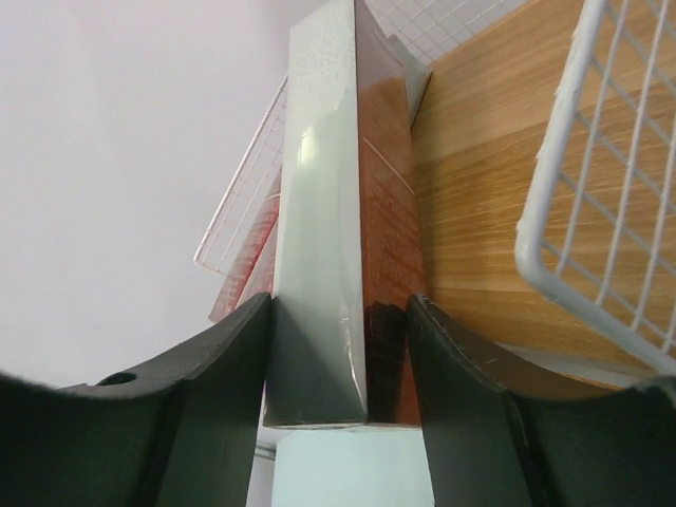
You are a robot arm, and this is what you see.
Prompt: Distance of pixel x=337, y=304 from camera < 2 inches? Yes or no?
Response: No.

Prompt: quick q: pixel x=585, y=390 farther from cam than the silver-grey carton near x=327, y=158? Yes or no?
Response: No.

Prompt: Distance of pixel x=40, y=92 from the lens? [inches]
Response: 17

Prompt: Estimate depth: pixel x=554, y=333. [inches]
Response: 5

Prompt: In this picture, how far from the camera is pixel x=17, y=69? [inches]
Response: 17

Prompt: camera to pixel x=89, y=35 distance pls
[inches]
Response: 16

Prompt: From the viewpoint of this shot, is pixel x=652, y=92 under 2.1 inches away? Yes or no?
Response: No.

